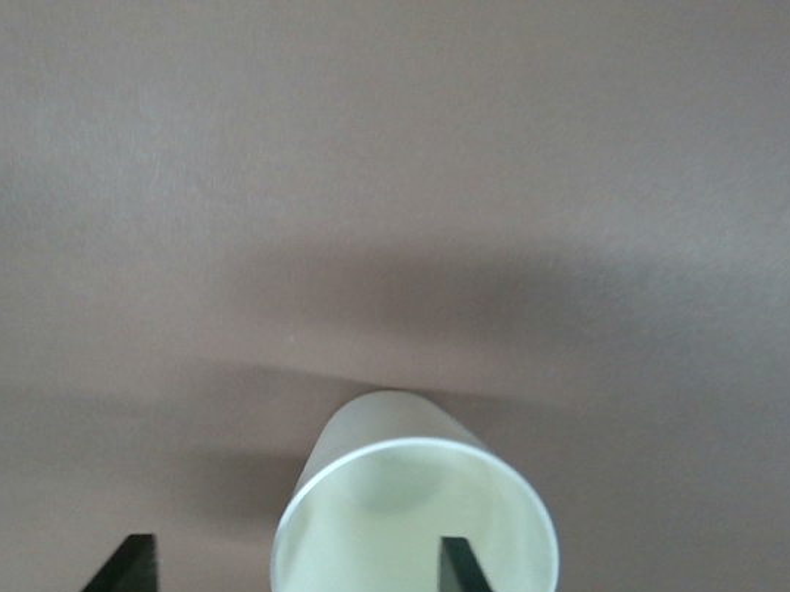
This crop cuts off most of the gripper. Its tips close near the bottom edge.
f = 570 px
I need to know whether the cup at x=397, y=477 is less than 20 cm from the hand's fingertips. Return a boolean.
True

